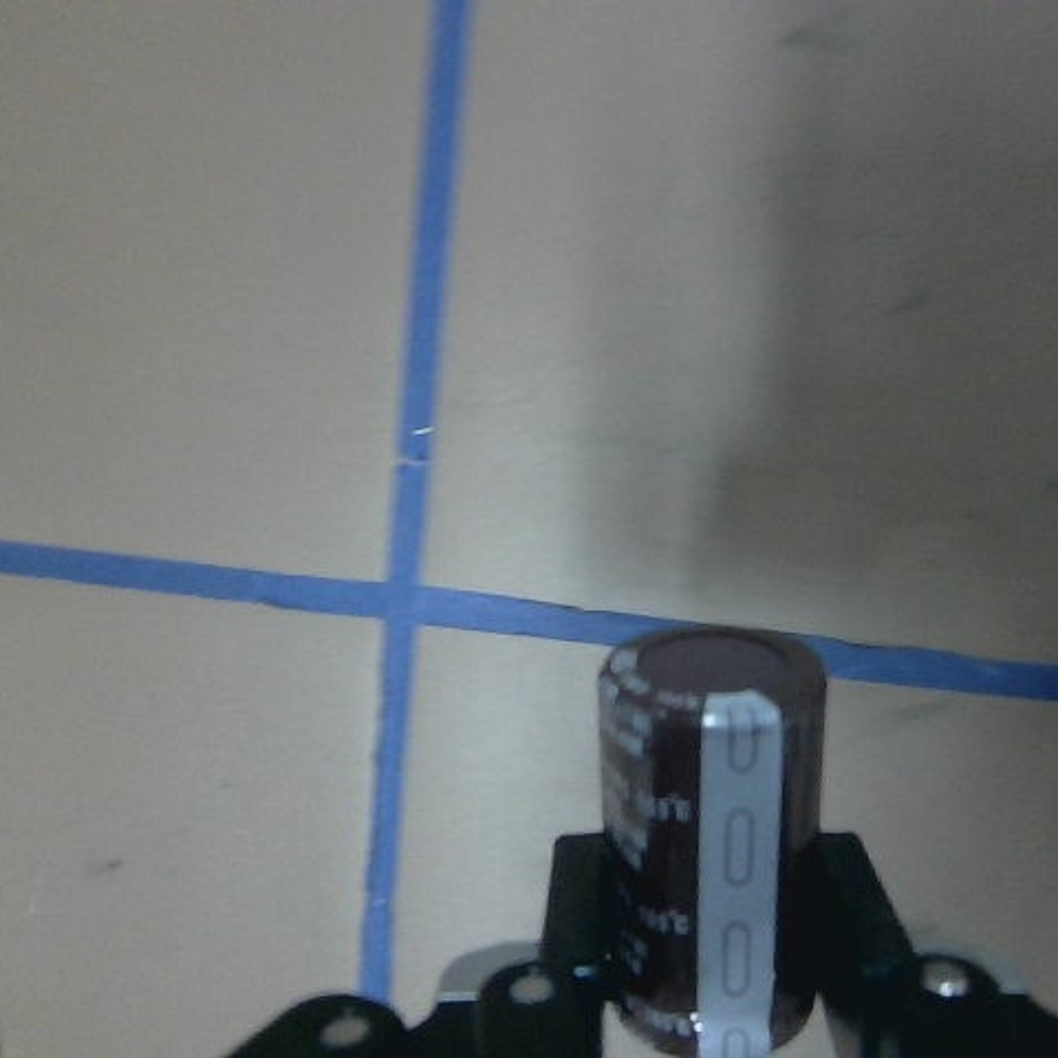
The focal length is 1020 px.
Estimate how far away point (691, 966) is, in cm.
13.5
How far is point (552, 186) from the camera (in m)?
0.251
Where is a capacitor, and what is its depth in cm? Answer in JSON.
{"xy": [710, 710], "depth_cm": 13.0}
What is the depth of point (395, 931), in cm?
28.7
